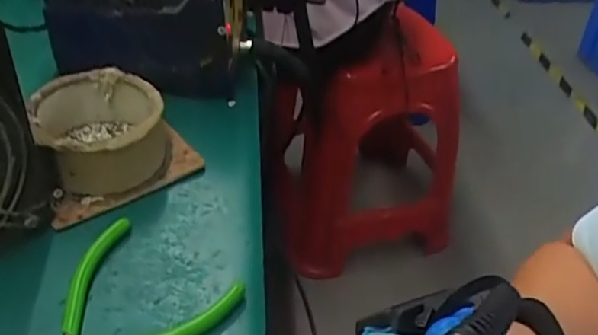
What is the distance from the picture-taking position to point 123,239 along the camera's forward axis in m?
0.36

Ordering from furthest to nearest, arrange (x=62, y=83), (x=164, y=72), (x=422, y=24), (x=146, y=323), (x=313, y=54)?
(x=422, y=24) > (x=313, y=54) > (x=164, y=72) > (x=62, y=83) > (x=146, y=323)

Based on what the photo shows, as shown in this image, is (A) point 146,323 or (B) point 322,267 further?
(B) point 322,267

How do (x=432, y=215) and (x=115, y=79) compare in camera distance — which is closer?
(x=115, y=79)

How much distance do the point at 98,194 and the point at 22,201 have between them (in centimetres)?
4.9

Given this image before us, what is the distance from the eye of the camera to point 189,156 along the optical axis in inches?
16.51

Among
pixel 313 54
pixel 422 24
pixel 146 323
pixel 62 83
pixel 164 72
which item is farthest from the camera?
pixel 422 24

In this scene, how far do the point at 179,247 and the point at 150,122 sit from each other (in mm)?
82

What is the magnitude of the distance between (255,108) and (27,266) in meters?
0.22

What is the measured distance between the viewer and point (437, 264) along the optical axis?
1.42m

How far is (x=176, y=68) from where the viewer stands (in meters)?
0.47

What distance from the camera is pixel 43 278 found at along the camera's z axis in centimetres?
34.0

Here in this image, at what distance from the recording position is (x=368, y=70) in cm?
106.3

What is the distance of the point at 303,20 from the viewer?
3.045 ft

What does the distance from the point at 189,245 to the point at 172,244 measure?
11 millimetres

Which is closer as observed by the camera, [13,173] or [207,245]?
[13,173]

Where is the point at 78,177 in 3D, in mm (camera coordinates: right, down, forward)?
(-139, 6, 372)

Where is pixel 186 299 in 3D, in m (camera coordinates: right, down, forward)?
(-0.065, 0.076, 0.338)

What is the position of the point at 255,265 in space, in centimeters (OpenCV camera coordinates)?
(-2.7, 6.1, 36.4)

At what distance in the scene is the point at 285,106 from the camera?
117.4 centimetres

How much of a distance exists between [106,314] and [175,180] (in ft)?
0.37

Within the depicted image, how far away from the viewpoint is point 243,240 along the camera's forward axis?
14.86 inches

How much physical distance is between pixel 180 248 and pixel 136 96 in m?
0.12
